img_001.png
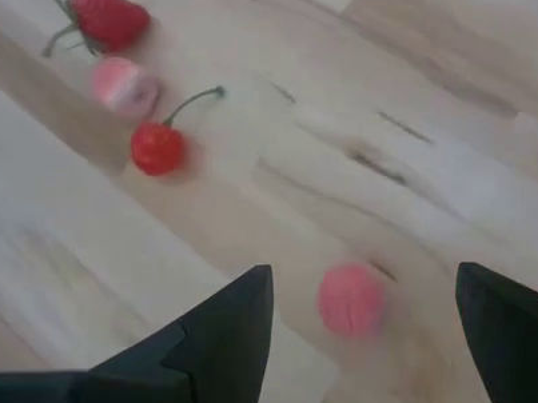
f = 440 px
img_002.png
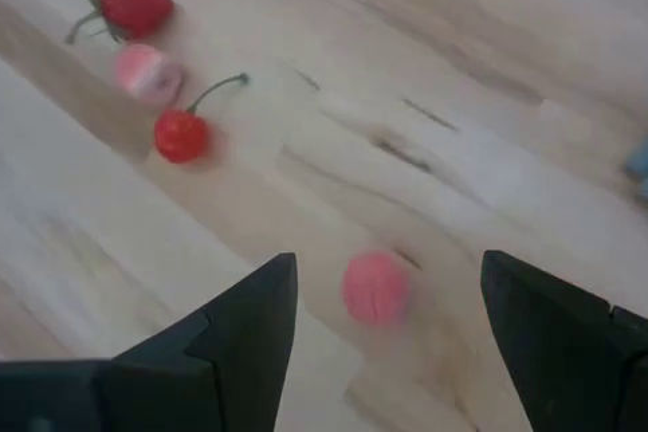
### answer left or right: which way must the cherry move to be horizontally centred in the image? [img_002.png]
Right

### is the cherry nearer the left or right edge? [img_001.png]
Left

